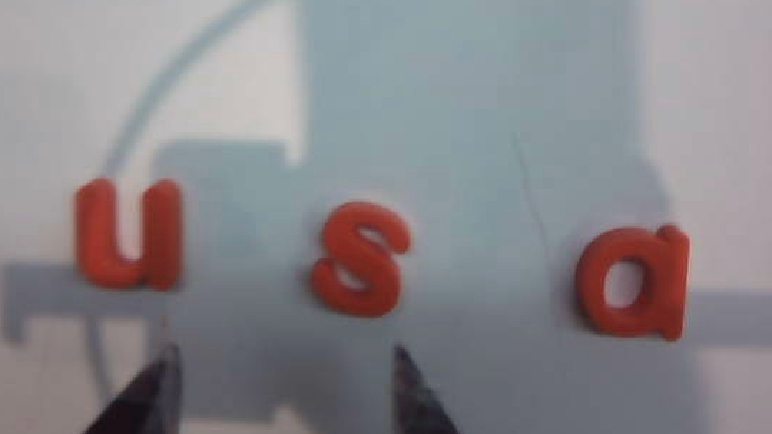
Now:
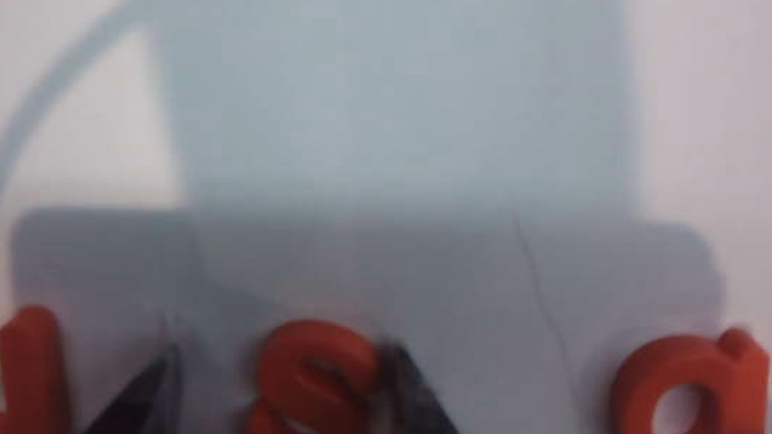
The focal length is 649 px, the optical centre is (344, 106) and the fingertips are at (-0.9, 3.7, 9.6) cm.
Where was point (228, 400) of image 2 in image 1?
[301, 258]
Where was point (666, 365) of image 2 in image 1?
[616, 244]
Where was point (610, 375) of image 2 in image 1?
[577, 255]
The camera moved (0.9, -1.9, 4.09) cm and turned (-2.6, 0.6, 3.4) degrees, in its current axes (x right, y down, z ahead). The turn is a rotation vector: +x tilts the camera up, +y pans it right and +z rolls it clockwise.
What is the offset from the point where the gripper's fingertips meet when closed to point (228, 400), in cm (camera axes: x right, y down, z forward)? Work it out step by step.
In image 1: (301, 258)
Lens distortion: small
With the camera's turn undone = (301, 258) rotated by (2.6, -0.6, -3.4) degrees = (303, 230)
Shift in y = 230 - 400 = -170 px
Pixels from centre = 230 - 106 = 124 px
Depth = (focal length · move down - pixels from centre · move ahead) / shift = (649 · (-1.9) - 124 · 4.09) / (-170) = (-1233.1 - 507.16) / (-170) = -1740.26 / (-170) = 10.2 cm
Right of the camera = (x - centre x) · depth / focal length = (228 - 344) · 10.2 / 649 = -1.8 cm
Down from the camera = (y - centre y) · depth / focal length = (400 - 106) · 10.2 / 649 = 4.6 cm
Offset = (right, down, depth) - fingertips = (-1.8, 4.6, 10.2) - (-0.9, 3.7, 9.6) = (-0.9, 0.9, 0.6) cm
Between the fingers? maybe
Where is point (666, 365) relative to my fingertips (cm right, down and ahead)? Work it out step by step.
In image 1: (616, 244)
Lens distortion: small
With the camera's turn undone = (616, 244) rotated by (2.6, -0.6, -3.4) degrees = (613, 197)
Shift in y = 197 - 365 = -168 px
Pixels from centre = 197 - 106 = 91 px
Depth = (focal length · move down - pixels from centre · move ahead) / shift = (649 · (-1.9) - 91 · 4.09) / (-168) = (-1233.1 - 372.19) / (-168) = -1605.29 / (-168) = 9.6 cm
Right of the camera = (x - centre x) · depth / focal length = (666 - 344) · 9.6 / 649 = 4.8 cm
Down from the camera = (y - centre y) · depth / focal length = (365 - 106) · 9.6 / 649 = 3.8 cm
Offset = (right, down, depth) - fingertips = (4.8, 3.8, 9.6) - (-0.9, 3.7, 9.6) = (5.7, 0.1, 0.0) cm
Between the fingers? no
